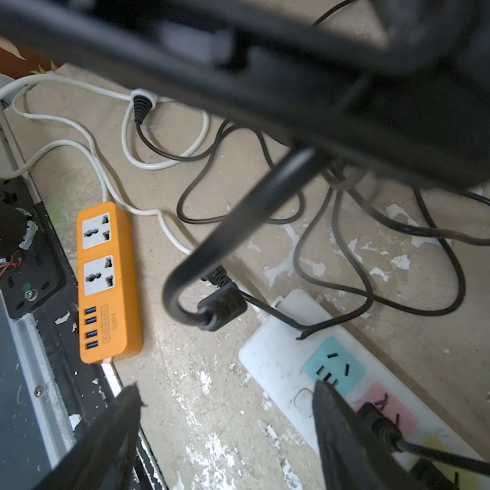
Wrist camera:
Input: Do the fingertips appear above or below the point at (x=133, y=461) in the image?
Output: above
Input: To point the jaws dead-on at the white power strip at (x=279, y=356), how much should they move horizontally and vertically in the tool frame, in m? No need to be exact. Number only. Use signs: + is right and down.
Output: (0.04, 0.09)
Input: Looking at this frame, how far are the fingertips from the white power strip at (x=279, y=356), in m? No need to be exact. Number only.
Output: 0.14
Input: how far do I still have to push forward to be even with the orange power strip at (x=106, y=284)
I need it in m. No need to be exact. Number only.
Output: 0.17
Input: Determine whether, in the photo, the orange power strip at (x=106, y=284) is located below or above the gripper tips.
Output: above
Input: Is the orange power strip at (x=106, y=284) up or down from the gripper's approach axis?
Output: down
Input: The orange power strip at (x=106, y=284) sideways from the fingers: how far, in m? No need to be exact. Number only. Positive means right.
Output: -0.12
